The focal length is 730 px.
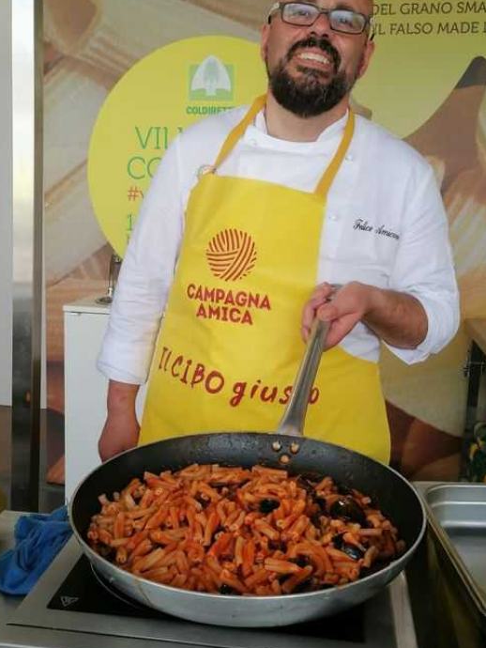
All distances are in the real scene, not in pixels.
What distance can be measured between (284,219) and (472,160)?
1.41m

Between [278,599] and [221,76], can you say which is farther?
[221,76]

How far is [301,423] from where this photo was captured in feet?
4.00

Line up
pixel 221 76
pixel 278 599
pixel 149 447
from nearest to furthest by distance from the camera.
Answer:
pixel 278 599
pixel 149 447
pixel 221 76

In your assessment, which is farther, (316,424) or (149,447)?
(316,424)

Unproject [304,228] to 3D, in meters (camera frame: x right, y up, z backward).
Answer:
(0.16, 0.25, -1.89)

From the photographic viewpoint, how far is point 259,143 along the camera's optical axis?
1976 millimetres

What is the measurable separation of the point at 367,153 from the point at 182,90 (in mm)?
1312

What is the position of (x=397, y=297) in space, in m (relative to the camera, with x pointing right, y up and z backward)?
(0.39, 0.07, -1.84)

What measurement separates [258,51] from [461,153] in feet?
3.01

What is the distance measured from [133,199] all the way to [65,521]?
6.80 feet

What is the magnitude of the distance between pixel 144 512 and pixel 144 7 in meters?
2.57

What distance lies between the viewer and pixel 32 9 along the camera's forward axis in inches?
53.6

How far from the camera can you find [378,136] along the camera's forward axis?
2012 mm

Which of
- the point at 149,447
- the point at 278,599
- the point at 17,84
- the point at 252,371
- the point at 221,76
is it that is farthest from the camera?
the point at 221,76

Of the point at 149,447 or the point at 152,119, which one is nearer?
the point at 149,447

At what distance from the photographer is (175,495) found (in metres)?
1.02

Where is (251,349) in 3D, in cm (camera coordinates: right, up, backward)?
(2, -6, -183)

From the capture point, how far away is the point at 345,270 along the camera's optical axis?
1.91m

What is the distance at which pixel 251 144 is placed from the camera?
1981mm

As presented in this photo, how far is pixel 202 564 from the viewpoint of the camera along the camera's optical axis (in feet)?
2.90

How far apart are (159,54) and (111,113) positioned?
0.31 meters

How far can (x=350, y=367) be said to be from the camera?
6.40 feet
